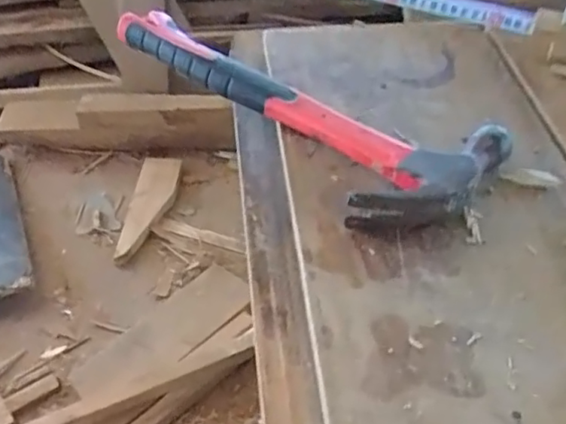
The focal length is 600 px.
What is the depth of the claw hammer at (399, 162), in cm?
46.6
